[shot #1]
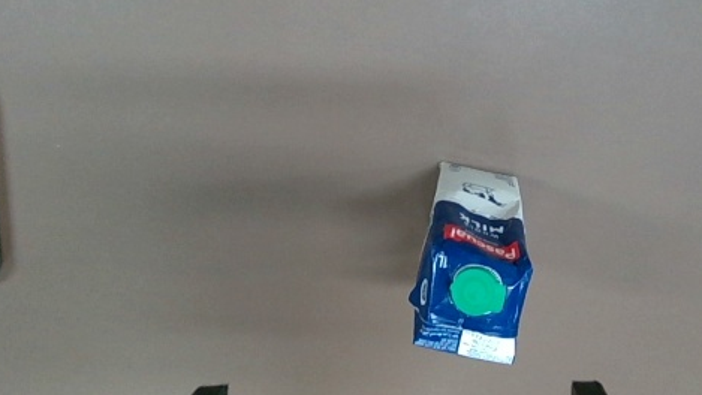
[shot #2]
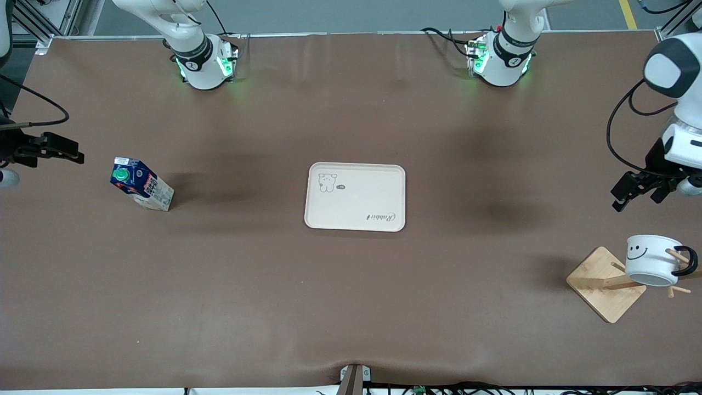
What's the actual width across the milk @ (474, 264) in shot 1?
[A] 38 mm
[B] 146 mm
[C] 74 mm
C
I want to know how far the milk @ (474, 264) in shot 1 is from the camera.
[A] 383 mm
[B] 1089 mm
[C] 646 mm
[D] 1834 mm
A
